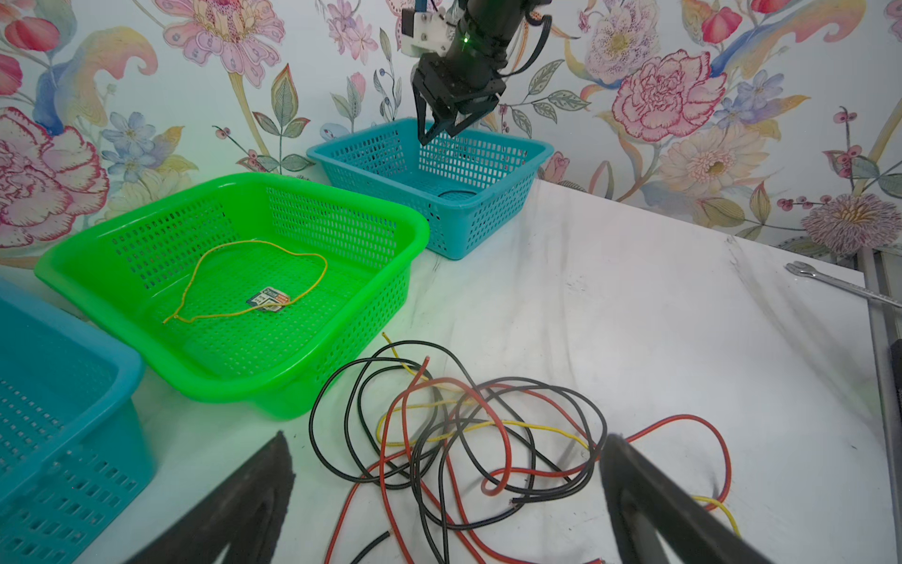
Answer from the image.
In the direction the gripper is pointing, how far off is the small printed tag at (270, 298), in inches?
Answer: 11.1 in.
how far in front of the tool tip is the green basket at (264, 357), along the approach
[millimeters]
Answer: 200 mm.
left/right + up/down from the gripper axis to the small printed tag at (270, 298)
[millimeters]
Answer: Left by 223 mm, down by 118 mm.
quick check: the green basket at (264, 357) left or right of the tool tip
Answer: Left.
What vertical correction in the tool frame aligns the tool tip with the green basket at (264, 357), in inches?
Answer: Down by 5.4 in.
